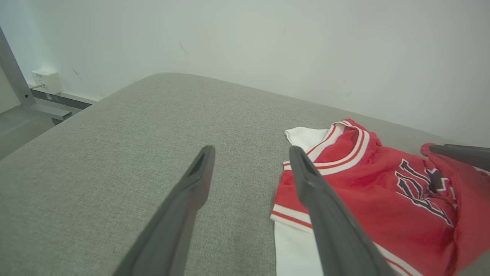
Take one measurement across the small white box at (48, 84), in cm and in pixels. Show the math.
True size ~ 10.9 cm
Edge pixels: (43, 68), (51, 94)
Apparent size = sqrt((51 - 43)**2 + (94 - 68)**2) = 27 px
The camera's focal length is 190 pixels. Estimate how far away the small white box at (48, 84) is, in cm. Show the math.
Depth = focal length * true size / apparent size = 190 * 10.9 / 27 = 76.7 cm
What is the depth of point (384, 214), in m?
0.189
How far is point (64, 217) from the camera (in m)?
0.162
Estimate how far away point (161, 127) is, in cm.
27.7
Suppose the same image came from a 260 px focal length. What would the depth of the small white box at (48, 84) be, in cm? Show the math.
Depth = focal length * true size / apparent size = 260 * 10.9 / 27 = 105.0 cm
